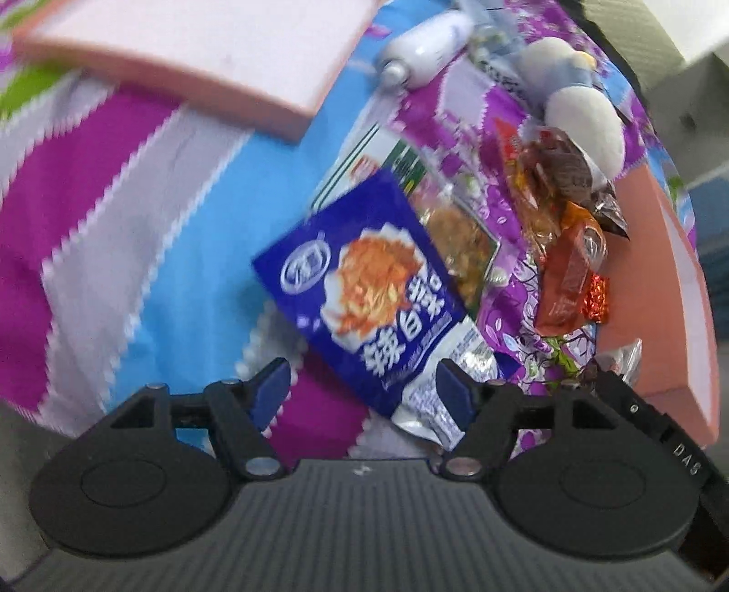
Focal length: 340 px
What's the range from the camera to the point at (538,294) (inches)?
around 11.1 in
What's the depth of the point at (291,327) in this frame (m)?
around 0.175 m
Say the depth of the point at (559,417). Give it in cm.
around 7.4 cm
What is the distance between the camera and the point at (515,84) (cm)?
around 39.8 cm
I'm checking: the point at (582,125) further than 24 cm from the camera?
yes
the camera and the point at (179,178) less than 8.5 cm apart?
no
